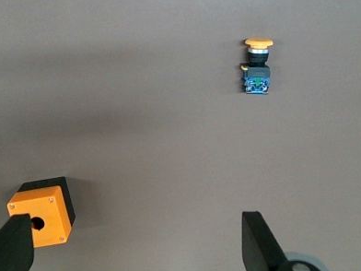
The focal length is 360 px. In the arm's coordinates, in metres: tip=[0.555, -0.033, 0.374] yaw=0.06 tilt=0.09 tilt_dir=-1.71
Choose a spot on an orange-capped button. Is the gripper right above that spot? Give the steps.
Orange-capped button: at (258, 64)
Where the gripper would land: (154, 78)
Gap right in the image ≈ 0.147 m
Gap up in the image ≈ 0.022 m
Image right, in the arm's axes = (cos(yaw), sin(yaw)) = (cos(0.06), sin(0.06)) = (0.998, 0.060)
Image up, in the arm's axes = (-sin(yaw), cos(yaw)) = (-0.060, 0.998)
Move = gap right × image right + gap up × image up = 0.147 × (0.998, 0.060) + 0.022 × (-0.060, 0.998) = (0.145, 0.031) m
New position = tip + move = (0.555, -0.033) + (0.145, 0.031) = (0.700, -0.002) m
Distance to move = √(0.145² + 0.031²) = 0.148 m
Lined up (within 0.02 m)? 0.148 ≥ 0.02, so no
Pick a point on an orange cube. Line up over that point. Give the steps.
Orange cube: at (43, 209)
Where the gripper would land: (154, 78)
Gap right in the image ≈ -0.161 m
Gap up in the image ≈ -0.180 m
Image right, in the arm's axes = (cos(yaw), sin(yaw)) = (cos(0.06), sin(0.06)) = (0.998, 0.060)
Image up, in the arm's axes = (-sin(yaw), cos(yaw)) = (-0.060, 0.998)
Move = gap right × image right + gap up × image up = -0.161 × (0.998, 0.060) + (-0.180) × (-0.060, 0.998) = (-0.150, -0.189) m
New position = tip + move = (0.555, -0.033) + (-0.150, -0.189) = (0.405, -0.222) m
Distance to move = √((-0.150)² + (-0.189)²) = 0.241 m
Lined up before the move (within 0.02 m)? 0.241 ≥ 0.02, so no
